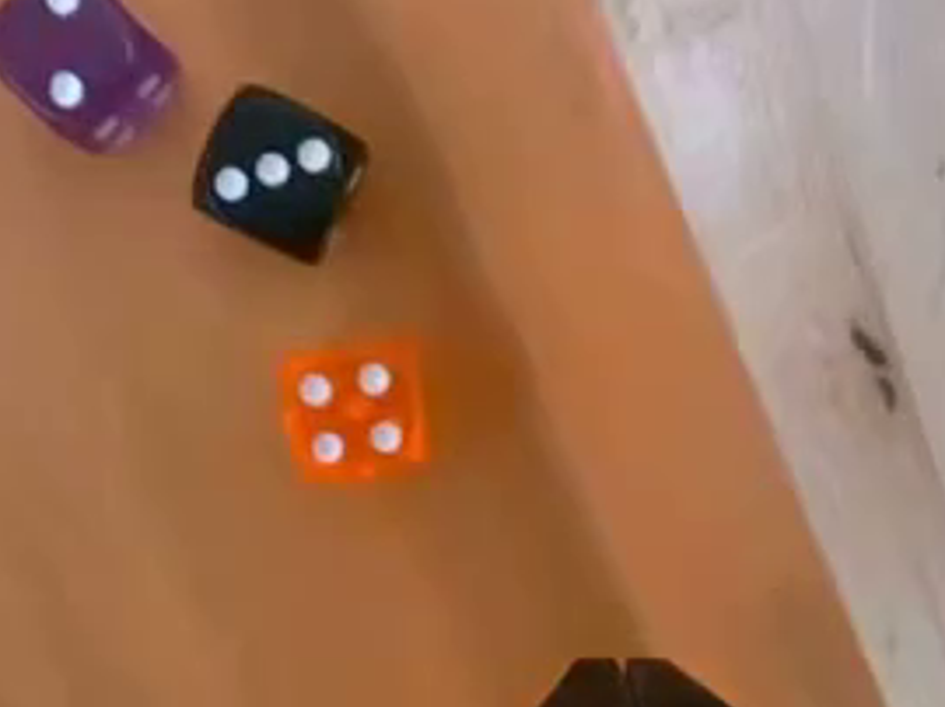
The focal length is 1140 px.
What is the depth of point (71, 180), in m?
0.124
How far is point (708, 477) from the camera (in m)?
0.135
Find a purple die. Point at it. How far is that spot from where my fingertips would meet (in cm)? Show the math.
Where the fingertips would meet: at (627, 700), depth ≈ 10.9 cm
Purple die: at (75, 54), depth ≈ 11.5 cm
Ahead = object depth − fingertip depth = 11.5 − 10.9 = 0.6 cm
Right of the fingertips ≈ -5.6 cm
Down from the fingertips ≈ -6.5 cm
Straight-line distance = √(ahead² + right² + down²) = √(0.6² + (-5.6)² + (-6.5)²) = 8.6 cm
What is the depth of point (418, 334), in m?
0.130
